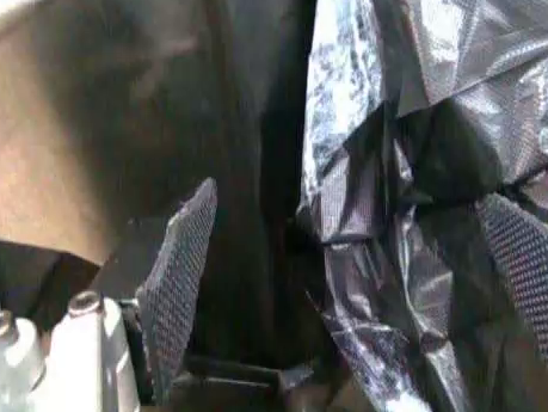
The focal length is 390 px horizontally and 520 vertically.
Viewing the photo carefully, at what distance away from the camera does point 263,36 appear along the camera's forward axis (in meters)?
0.181

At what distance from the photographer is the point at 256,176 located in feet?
0.668

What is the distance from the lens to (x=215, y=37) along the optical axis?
0.592ft

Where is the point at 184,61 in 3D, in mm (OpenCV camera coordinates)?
(-42, -51, 186)

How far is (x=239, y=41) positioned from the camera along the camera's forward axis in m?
0.180

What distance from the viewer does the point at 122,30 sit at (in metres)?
0.182

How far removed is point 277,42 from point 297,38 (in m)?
0.010

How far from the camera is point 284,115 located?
7.73 inches

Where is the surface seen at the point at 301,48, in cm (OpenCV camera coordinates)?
(1.4, -5.7, 18.6)

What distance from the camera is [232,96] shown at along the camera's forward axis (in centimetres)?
19.0

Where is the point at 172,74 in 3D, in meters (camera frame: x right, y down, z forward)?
(-0.048, -0.047, 0.188)

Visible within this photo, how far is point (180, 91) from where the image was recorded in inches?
7.53

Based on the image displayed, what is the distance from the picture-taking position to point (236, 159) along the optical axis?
0.661 ft

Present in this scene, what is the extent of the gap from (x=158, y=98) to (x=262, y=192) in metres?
0.062
